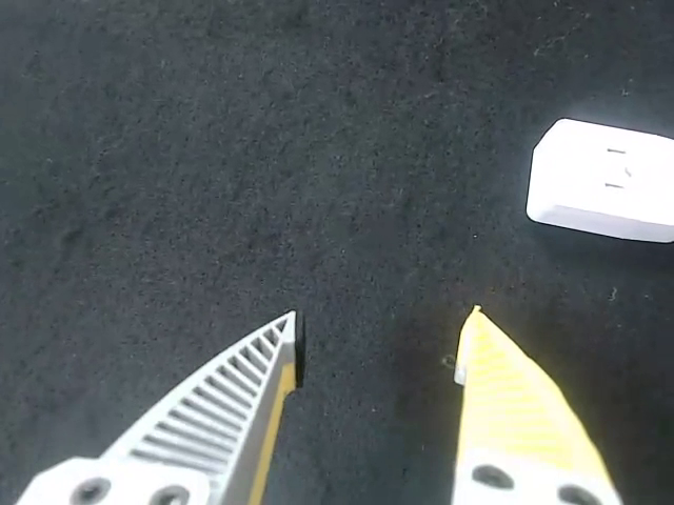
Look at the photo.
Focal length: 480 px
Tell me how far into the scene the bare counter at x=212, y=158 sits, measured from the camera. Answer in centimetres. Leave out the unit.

19.2

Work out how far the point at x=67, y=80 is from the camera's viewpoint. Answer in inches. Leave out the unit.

8.4

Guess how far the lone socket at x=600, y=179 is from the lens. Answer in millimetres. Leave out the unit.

145

